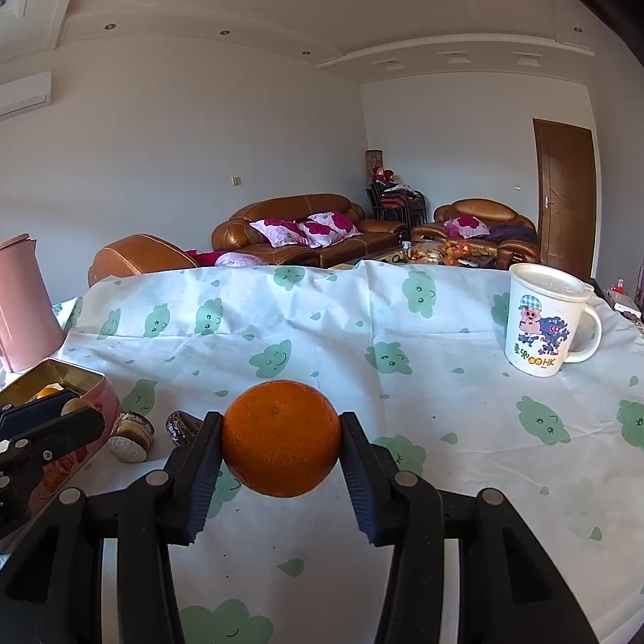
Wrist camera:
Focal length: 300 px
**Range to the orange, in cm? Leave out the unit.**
9.9

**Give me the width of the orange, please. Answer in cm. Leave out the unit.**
4.4

